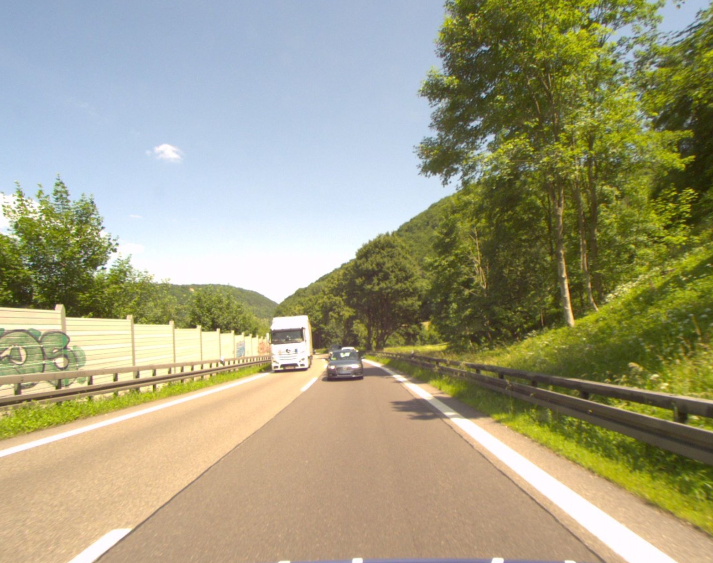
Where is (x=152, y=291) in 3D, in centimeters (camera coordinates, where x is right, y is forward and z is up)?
(-1206, 2480, -67)

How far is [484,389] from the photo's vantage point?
10331 millimetres

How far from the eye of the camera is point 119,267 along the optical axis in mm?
16776

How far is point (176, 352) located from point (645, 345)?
1946cm

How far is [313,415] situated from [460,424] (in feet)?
11.6

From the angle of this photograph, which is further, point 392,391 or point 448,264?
point 448,264

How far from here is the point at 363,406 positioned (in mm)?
10695

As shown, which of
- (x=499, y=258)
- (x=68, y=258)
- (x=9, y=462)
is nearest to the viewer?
(x=9, y=462)

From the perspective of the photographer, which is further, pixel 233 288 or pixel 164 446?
pixel 233 288

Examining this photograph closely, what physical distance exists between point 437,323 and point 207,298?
2216cm

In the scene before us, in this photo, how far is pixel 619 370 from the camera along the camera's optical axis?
817 centimetres

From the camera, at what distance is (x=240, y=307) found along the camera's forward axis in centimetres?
3999

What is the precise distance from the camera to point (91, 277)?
17150 mm

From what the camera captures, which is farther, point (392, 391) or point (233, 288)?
point (233, 288)

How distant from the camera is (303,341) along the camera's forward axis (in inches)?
1130

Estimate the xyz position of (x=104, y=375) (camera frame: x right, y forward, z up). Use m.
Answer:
(-7.54, 12.12, -2.82)

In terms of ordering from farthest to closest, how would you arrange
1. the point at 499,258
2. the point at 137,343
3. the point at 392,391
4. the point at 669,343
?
the point at 499,258, the point at 137,343, the point at 392,391, the point at 669,343

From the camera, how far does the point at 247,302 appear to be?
4111cm

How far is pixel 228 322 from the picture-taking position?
3869cm

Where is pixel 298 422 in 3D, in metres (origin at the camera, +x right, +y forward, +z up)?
(-1.31, 8.85, -3.15)

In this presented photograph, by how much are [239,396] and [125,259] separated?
7873 mm

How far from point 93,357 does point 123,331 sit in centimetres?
211

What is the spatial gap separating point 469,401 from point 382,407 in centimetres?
224
